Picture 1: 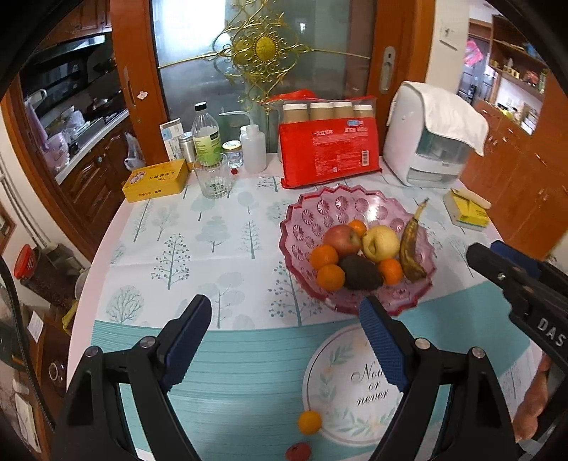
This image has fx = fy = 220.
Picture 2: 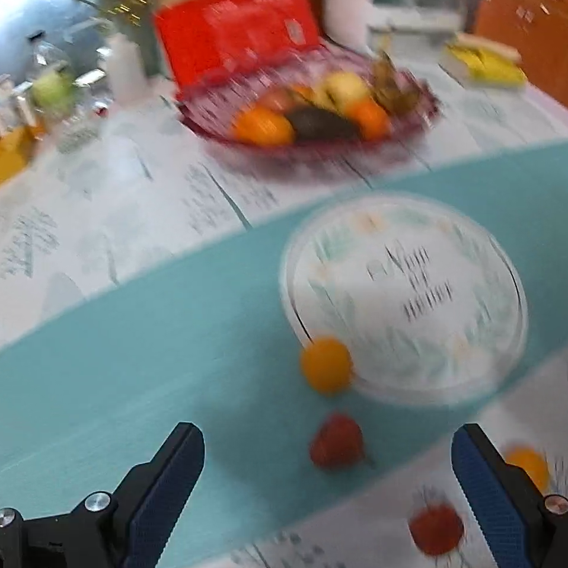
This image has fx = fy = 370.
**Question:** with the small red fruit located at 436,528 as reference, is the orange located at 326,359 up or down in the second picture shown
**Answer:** Up

